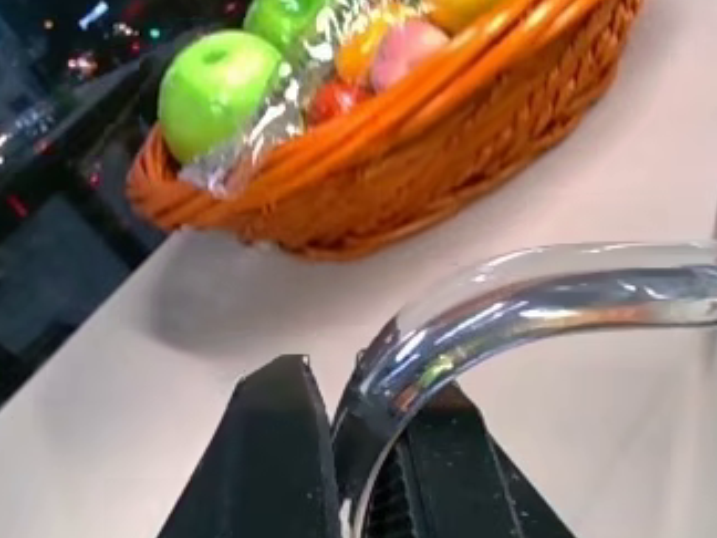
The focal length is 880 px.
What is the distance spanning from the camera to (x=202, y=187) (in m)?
0.338

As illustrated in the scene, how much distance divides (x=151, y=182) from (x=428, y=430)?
330 millimetres

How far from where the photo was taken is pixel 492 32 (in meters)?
0.284

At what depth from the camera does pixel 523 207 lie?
0.294 m

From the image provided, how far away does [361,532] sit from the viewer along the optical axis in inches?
3.10

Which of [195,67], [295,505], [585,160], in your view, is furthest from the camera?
[195,67]

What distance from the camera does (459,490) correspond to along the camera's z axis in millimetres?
70

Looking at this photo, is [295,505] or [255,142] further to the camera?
[255,142]

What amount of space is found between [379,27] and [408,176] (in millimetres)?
59

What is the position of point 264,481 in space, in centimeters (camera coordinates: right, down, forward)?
(-0.8, 1.7, 6.9)

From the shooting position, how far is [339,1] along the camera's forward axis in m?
0.344

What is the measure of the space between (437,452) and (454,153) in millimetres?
243

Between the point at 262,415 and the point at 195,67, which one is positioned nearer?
the point at 262,415

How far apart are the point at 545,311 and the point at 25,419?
41.5 cm

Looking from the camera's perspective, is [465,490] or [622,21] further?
[622,21]

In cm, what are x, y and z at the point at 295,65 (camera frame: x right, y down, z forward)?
(-2.5, -7.7, 33.6)

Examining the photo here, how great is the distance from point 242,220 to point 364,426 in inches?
10.37

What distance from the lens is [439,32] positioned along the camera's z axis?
0.320m

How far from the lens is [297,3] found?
426 millimetres

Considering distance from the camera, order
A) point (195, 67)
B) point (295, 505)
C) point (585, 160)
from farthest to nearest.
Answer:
point (195, 67)
point (585, 160)
point (295, 505)

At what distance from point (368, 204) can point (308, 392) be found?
241 millimetres

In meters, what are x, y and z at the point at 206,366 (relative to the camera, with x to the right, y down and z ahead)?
(-0.061, 0.039, 0.346)

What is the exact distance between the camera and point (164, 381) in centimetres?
36.1
